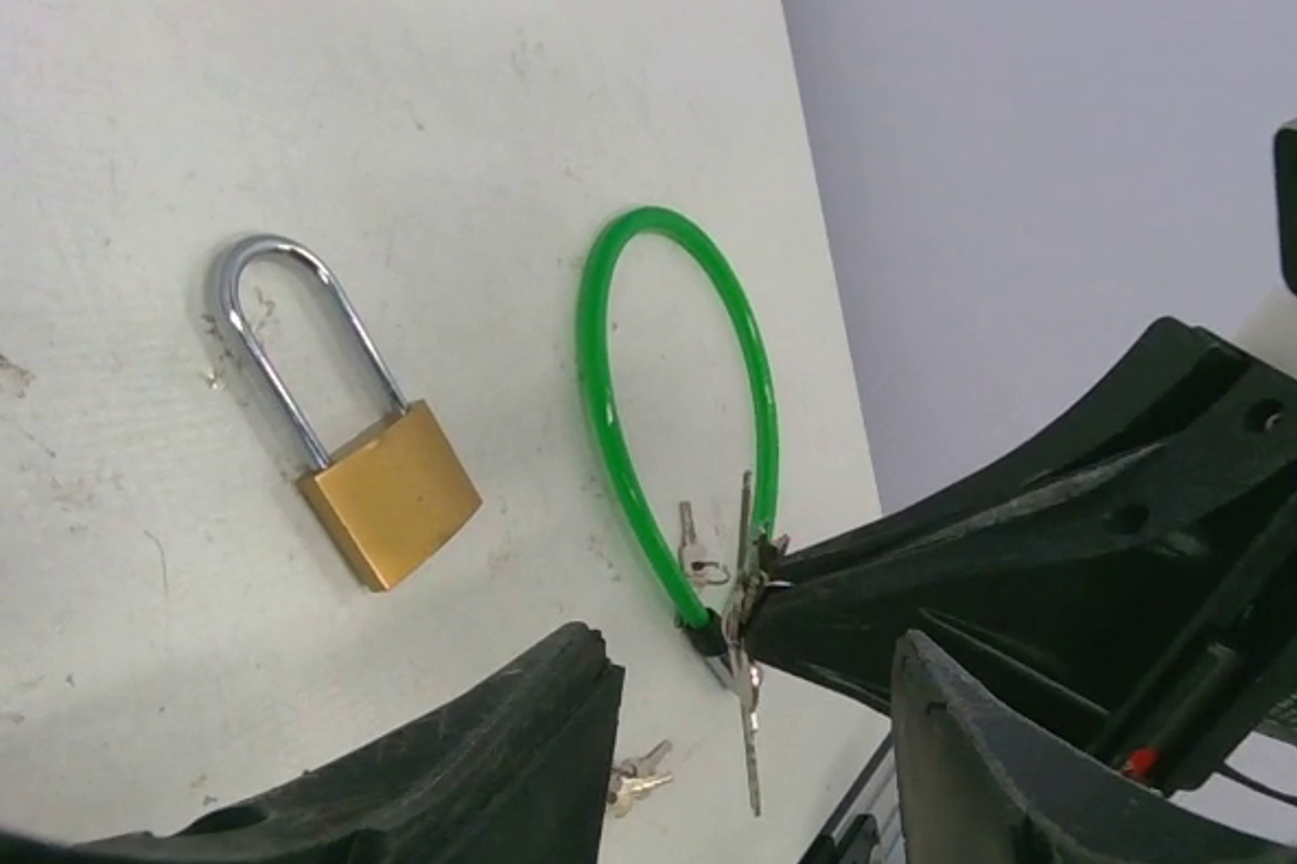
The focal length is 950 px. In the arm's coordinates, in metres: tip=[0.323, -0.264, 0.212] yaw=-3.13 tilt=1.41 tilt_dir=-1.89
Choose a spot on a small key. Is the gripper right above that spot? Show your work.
Small key: at (709, 574)
Going straight down, the gripper lands at: (47, 707)
Offset right in the picture ≈ 0.303 m
Offset up in the picture ≈ 0.111 m
Picture right, in the arm's axes = (cos(yaw), sin(yaw)) = (cos(-3.13), sin(-3.13)) = (-1.000, -0.012)
Picture up, in the arm's axes = (-sin(yaw), cos(yaw)) = (0.012, -1.000)
Move = offset right * picture right + offset up * picture up = 0.303 * (-1.000, -0.012) + 0.111 * (0.012, -1.000) = (-0.302, -0.115) m
Target = tip + move = (0.323, -0.264) + (-0.302, -0.115) = (0.021, -0.379) m
Distance to move = sqrt((-0.302)^2 + (-0.115)^2) = 0.323 m
Lined up (within 0.02 m)? 0.323 >= 0.02, so no
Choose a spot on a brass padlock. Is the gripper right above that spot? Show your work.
Brass padlock: at (386, 491)
Going straight down, the gripper lands at: (47, 707)
Offset right in the picture ≈ 0.076 m
Offset up in the picture ≈ 0.081 m
Picture right, in the arm's axes = (cos(yaw), sin(yaw)) = (cos(-3.13), sin(-3.13)) = (-1.000, -0.012)
Picture up, in the arm's axes = (-sin(yaw), cos(yaw)) = (0.012, -1.000)
Move = offset right * picture right + offset up * picture up = 0.076 * (-1.000, -0.012) + 0.081 * (0.012, -1.000) = (-0.075, -0.082) m
Target = tip + move = (0.323, -0.264) + (-0.075, -0.082) = (0.248, -0.346) m
Distance to move = sqrt((-0.075)^2 + (-0.082)^2) = 0.111 m
Lined up (within 0.02 m)? 0.111 >= 0.02, so no
